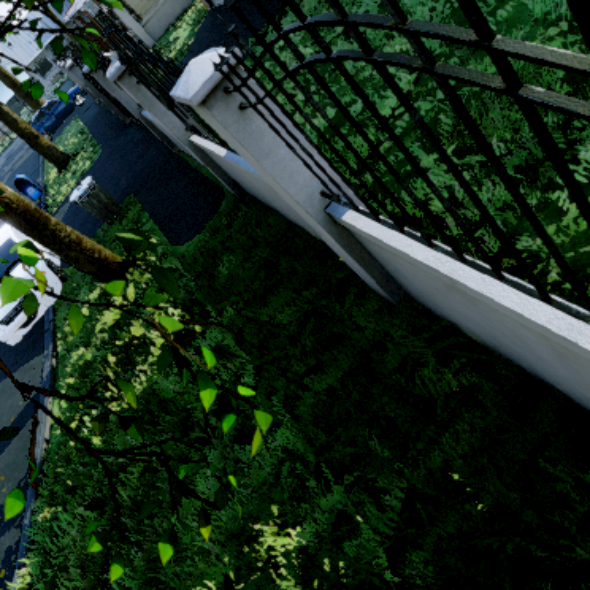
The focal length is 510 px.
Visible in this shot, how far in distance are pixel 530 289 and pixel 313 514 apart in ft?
7.64

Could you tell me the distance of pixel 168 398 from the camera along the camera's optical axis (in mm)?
5685

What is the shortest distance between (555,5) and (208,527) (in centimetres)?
585

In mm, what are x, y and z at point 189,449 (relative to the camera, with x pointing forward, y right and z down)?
(5259, -1090, 1508)

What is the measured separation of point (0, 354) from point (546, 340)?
35.7ft

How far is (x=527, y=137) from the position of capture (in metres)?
4.05

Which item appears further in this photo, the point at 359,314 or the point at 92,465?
the point at 92,465

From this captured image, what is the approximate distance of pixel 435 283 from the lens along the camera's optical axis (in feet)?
10.7

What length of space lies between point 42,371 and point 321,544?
668 cm

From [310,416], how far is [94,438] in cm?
304

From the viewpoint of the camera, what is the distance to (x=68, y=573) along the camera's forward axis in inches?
201

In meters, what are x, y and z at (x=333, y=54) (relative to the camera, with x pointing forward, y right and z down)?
(1.57, 0.12, -0.78)

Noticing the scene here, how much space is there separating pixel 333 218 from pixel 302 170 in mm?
444

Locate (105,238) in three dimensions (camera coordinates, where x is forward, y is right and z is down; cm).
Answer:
(990, -390, -116)

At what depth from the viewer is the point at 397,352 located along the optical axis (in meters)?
4.27

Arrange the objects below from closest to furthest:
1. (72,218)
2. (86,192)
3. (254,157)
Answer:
(254,157) < (86,192) < (72,218)

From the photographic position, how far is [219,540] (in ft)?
13.8

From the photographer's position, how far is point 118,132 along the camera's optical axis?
15.1 metres

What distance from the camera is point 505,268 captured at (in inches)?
162

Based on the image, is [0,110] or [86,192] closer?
[86,192]

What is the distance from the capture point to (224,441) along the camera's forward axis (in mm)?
4829

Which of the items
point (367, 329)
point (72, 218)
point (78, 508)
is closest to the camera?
point (367, 329)

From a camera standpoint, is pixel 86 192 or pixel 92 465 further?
pixel 86 192
